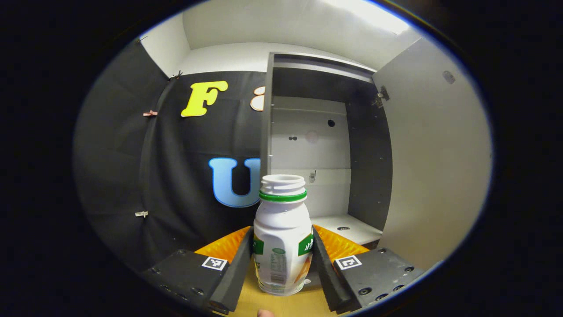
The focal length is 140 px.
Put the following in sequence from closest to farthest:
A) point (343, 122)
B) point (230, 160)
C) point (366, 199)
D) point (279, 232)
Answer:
point (279, 232), point (366, 199), point (343, 122), point (230, 160)

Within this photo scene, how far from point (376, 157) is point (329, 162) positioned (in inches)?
8.97

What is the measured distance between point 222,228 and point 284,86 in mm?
886

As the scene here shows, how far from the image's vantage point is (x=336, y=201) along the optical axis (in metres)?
0.590

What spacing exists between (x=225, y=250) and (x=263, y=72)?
1121mm

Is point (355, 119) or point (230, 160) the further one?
point (230, 160)

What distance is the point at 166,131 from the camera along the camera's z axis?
662 mm

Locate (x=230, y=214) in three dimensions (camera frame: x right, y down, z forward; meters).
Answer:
(-0.281, 0.346, 0.695)

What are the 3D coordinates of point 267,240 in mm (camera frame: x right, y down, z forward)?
(-10, 72, 94)

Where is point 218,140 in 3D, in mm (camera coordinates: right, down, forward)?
(-355, -128, 740)

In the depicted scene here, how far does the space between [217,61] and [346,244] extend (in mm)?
1358

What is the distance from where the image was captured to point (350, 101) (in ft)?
1.870

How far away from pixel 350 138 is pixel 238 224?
78.6 cm

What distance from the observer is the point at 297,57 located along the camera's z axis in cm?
34.3

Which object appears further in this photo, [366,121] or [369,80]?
[366,121]

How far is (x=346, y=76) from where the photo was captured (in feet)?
1.183

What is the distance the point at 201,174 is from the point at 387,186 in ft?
2.818

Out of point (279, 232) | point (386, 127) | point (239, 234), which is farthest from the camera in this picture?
point (386, 127)

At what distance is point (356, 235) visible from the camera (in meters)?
0.344

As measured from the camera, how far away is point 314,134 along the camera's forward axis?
2.019ft

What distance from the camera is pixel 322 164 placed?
1.978 ft

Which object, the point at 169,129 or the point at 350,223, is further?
the point at 169,129

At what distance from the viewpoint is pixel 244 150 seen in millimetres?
758
